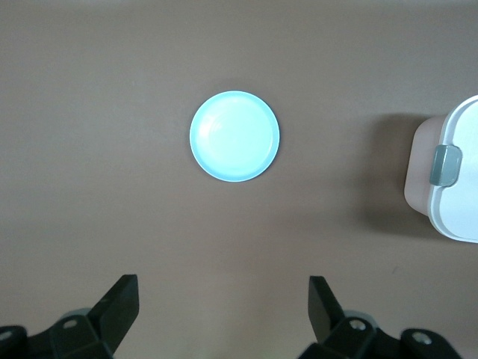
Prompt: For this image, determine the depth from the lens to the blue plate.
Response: around 602 millimeters

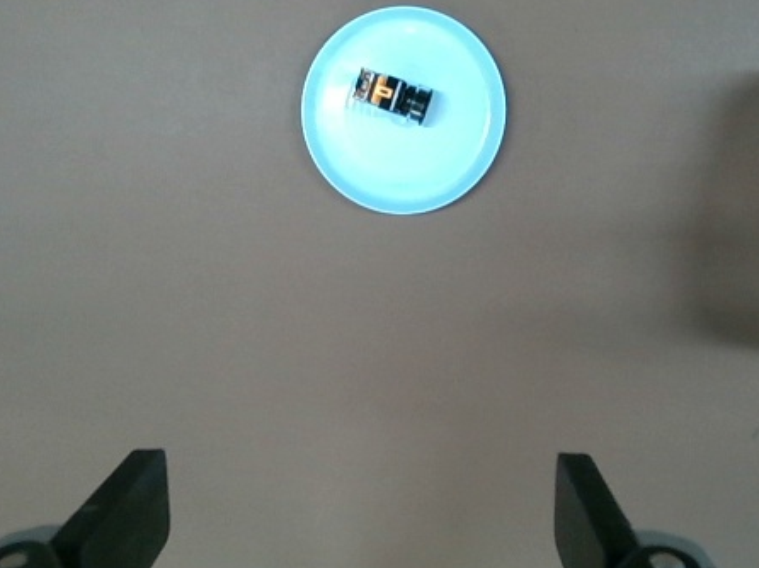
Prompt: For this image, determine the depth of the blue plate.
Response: around 613 millimeters

